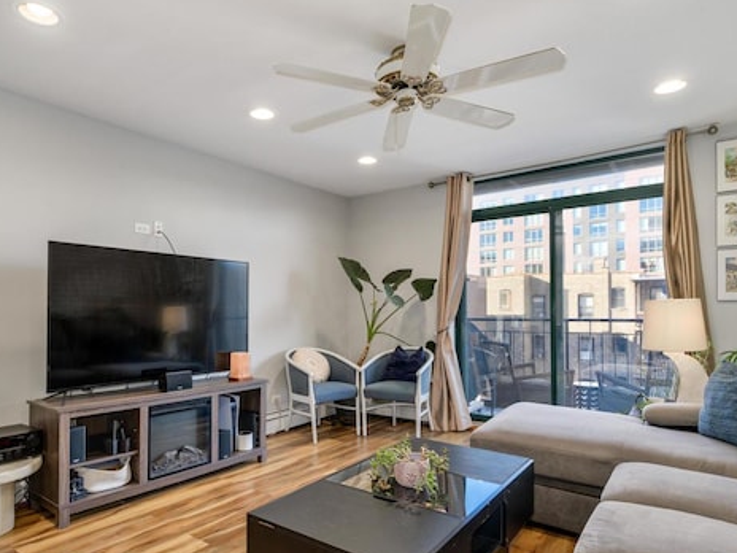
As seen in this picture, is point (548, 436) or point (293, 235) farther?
point (293, 235)

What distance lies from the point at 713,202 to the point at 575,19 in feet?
7.73

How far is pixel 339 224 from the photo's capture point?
5.71 metres

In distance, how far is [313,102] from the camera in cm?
312

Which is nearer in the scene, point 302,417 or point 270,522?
point 270,522

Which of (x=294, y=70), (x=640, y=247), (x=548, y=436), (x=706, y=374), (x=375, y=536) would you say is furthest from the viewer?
(x=640, y=247)

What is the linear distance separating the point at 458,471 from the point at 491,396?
297 cm

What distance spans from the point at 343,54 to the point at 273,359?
3.06 meters

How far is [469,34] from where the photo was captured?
2450 mm

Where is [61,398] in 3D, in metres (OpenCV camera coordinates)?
(-1.94, 0.77, 2.72)

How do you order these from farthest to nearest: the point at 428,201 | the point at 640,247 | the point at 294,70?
the point at 428,201, the point at 640,247, the point at 294,70

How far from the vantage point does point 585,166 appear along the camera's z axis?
4575mm

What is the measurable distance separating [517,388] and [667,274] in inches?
68.5

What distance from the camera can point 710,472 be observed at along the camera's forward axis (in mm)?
2330

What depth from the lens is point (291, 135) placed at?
3.74 m

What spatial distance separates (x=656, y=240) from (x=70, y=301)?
4604 mm

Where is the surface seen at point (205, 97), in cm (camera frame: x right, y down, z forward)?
(-107, -116, 299)

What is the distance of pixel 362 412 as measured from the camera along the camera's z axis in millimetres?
4642

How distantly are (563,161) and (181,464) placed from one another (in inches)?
165

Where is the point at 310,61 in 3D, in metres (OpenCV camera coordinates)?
(-0.34, -1.19, 2.62)

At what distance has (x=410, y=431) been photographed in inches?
191

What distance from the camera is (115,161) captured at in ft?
11.0
